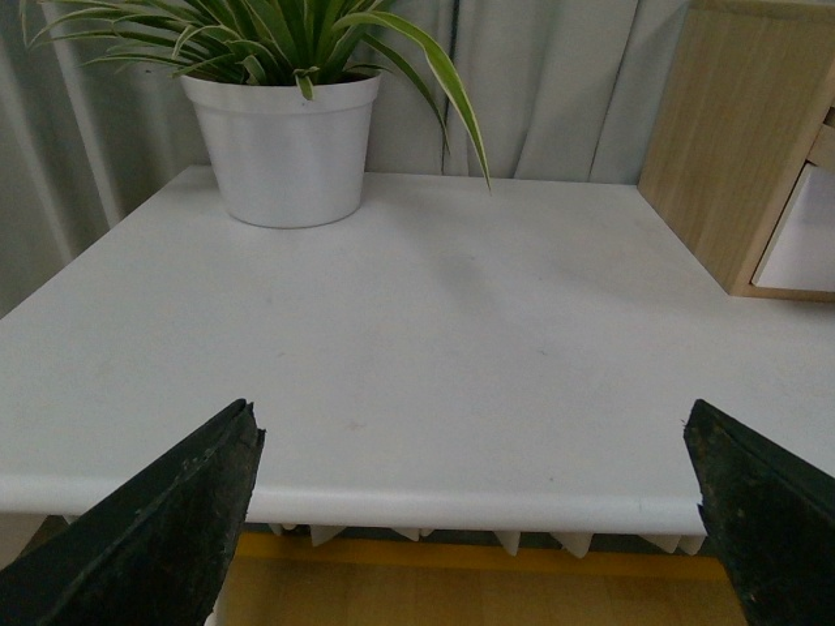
jaw tip to the white pot at (285, 150) distance	40.2 cm
tool tip to the green plant at (242, 42) along axis	34.1 cm
the green plant at (242, 42) lateral side	left
